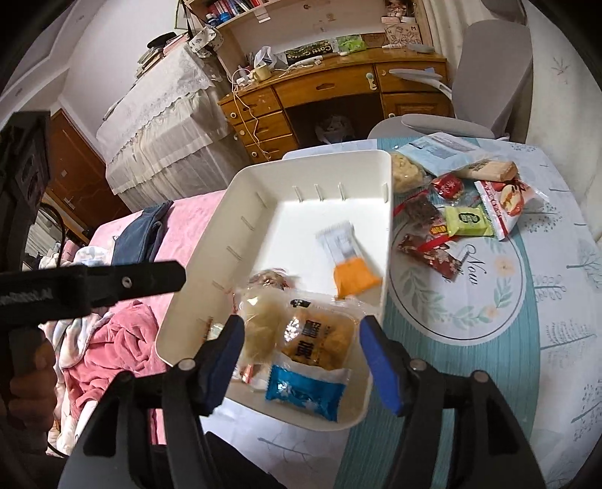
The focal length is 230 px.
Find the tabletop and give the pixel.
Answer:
(527, 339)

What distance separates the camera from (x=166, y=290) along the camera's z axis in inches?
4.09

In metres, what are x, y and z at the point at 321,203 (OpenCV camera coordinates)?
(0.031, -0.093, 0.374)

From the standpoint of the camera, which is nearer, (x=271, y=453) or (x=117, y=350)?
(x=271, y=453)

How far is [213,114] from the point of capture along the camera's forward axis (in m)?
1.111

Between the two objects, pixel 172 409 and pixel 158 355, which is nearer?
pixel 172 409

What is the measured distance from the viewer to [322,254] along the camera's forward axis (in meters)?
0.322

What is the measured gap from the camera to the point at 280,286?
0.961ft

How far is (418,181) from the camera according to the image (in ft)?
1.003

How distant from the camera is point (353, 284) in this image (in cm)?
26.5

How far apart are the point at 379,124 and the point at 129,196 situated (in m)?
2.170

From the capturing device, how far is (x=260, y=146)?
124.2 centimetres

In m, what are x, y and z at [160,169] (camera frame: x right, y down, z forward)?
(-1.022, -0.646, 1.341)

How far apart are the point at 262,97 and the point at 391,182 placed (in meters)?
1.079

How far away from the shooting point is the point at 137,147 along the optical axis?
4.039 ft

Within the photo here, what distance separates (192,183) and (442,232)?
1.602 metres

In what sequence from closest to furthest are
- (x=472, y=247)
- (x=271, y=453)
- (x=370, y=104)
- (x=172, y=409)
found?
(x=172, y=409) → (x=271, y=453) → (x=472, y=247) → (x=370, y=104)

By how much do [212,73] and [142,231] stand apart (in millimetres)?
1019
